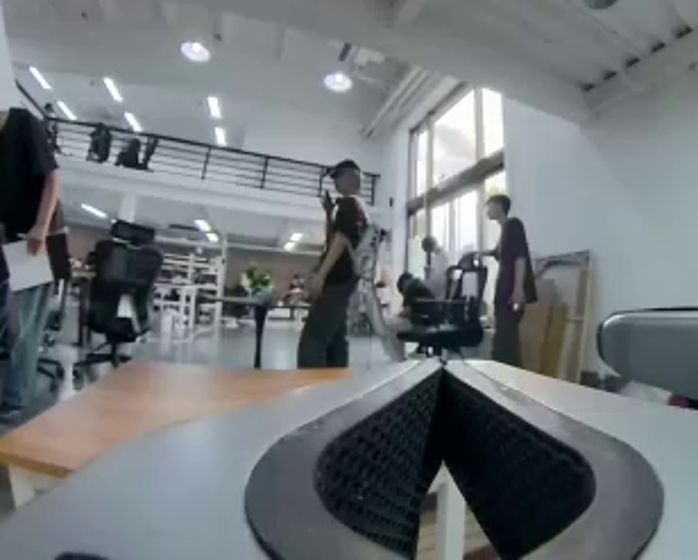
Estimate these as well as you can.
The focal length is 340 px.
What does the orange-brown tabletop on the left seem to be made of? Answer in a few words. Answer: Wood or wood-look board
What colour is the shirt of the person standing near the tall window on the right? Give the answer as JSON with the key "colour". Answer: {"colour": "black"}
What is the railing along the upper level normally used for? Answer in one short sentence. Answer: It keeps people from falling off the upper level.
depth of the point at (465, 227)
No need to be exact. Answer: 16 ft
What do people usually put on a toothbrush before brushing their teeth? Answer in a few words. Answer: A little toothpaste
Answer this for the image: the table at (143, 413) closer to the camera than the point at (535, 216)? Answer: Yes
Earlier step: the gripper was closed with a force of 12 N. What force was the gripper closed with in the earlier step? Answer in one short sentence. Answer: The gripper was closed with a force of 12 N.
